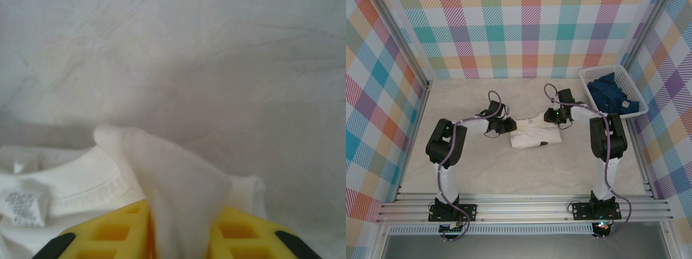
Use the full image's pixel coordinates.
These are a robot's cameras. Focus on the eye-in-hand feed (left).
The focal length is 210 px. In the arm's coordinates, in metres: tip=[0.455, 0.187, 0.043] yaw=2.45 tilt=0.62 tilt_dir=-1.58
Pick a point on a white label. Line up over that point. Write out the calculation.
White label: at (24, 206)
Where the gripper would land: (173, 210)
Offset right in the image ~ -0.091 m
Offset up in the image ~ -0.008 m
Image right, in the arm's axes = (cos(yaw), sin(yaw)) = (cos(2.45), sin(2.45)) = (-0.770, 0.638)
Image up, in the arm's axes = (-sin(yaw), cos(yaw)) = (-0.638, -0.770)
Move = offset right * image right + offset up * image up = -0.091 * (-0.770, 0.638) + (-0.008) * (-0.638, -0.770) = (0.075, -0.052) m
New position = tip + move = (0.455, 0.187) + (0.075, -0.052) = (0.530, 0.135) m
Distance to move = sqrt(0.075**2 + (-0.052)**2) = 0.091 m
Lined up to begin with (within 0.02 m)? 0.091 >= 0.02, so no
